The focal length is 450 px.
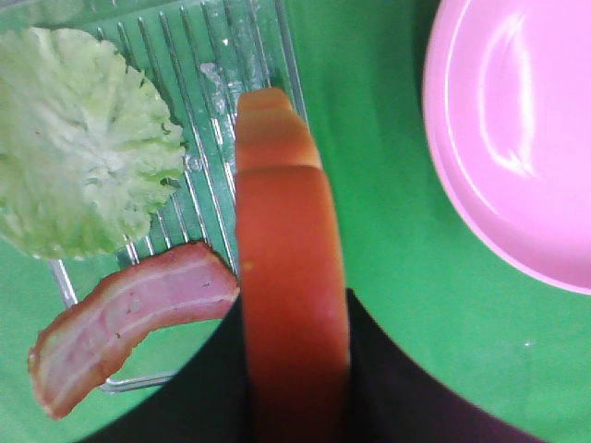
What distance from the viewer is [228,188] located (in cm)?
25.5

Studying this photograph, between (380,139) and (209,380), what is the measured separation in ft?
0.628

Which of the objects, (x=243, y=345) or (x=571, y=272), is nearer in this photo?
(x=243, y=345)

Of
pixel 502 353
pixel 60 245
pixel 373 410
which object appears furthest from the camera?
pixel 502 353

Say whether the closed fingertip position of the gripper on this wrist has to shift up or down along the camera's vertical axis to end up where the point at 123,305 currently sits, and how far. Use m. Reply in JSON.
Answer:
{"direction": "down", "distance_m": 0.027}

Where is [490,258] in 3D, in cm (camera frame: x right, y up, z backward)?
(11.3, -3.3, -26.3)

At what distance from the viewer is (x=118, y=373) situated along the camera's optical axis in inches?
9.77

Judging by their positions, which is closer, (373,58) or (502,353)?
(373,58)

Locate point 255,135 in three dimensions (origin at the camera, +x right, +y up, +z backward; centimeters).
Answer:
(-0.8, 1.4, -9.9)

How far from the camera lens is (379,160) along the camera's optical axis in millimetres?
249

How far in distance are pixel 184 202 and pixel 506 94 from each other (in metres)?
0.179

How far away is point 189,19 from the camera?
0.230 metres

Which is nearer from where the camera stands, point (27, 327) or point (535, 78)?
point (535, 78)

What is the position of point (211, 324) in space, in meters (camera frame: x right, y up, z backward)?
(-0.050, -0.075, -0.277)

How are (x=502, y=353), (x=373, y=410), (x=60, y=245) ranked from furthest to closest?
(x=502, y=353) > (x=60, y=245) > (x=373, y=410)

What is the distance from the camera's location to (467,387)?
285 mm

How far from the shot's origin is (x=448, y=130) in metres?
0.226

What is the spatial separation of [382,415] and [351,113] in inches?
7.65

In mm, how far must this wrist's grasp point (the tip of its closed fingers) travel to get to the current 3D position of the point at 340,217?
142

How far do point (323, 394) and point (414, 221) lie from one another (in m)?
0.194

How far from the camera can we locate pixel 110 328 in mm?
247

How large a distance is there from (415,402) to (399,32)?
201 mm

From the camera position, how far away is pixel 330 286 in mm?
77

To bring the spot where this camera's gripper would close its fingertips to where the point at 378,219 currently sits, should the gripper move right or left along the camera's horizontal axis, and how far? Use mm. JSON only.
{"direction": "right", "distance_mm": 48}

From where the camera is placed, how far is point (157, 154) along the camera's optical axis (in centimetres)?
24.9

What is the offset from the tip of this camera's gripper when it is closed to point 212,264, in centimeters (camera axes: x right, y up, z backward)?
(-4.7, -0.5, -14.3)

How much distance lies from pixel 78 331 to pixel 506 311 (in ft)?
0.768
